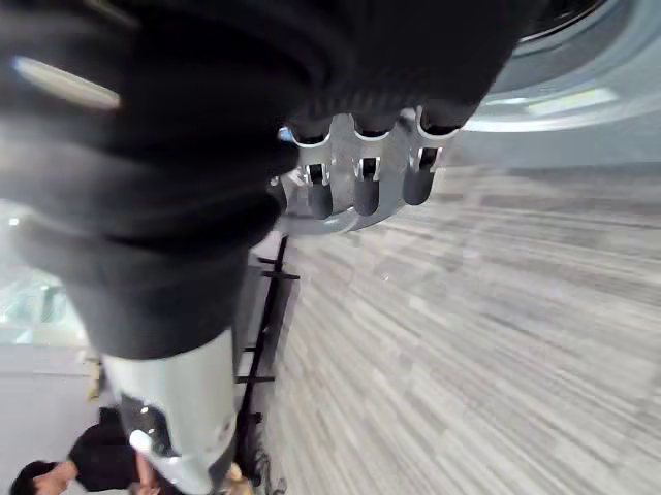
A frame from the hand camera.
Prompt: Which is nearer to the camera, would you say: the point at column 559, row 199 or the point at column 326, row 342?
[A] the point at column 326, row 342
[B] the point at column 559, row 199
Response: [B] the point at column 559, row 199

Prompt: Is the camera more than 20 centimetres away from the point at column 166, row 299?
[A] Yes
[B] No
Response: [B] No

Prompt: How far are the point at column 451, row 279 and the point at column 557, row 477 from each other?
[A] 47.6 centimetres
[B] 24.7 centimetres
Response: [A] 47.6 centimetres

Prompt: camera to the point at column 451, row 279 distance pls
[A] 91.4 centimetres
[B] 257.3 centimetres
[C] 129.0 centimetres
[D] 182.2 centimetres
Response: [A] 91.4 centimetres

